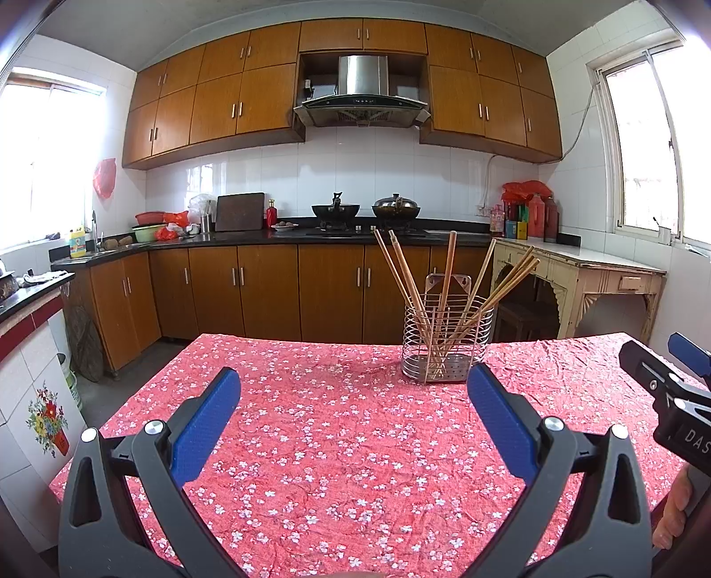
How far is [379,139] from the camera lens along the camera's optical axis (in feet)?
5.98

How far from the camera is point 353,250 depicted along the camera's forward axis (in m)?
1.48

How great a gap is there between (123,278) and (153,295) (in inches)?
13.42

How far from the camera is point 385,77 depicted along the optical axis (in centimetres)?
144.0

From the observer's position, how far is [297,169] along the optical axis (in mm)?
1889

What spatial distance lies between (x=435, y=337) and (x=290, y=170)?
6.132 ft

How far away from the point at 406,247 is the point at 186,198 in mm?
1870

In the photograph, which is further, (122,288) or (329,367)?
(122,288)

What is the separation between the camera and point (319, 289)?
154.5 centimetres

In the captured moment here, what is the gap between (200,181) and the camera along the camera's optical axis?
1909mm

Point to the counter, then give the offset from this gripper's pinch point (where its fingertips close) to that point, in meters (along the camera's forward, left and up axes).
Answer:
[337,444], offset (0.160, 0.020, -0.151)

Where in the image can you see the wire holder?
[447, 340]

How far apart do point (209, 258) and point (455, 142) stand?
182.1cm

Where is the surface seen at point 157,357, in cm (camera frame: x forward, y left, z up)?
(142.4, 130.3, -45.2)

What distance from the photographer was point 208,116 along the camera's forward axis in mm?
1436

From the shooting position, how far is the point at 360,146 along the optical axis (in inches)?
72.37

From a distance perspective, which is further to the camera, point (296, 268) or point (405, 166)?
point (405, 166)

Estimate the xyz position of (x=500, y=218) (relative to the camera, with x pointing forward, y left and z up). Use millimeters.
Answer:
(1840, -1113, 539)

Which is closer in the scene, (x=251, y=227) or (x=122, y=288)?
(x=122, y=288)
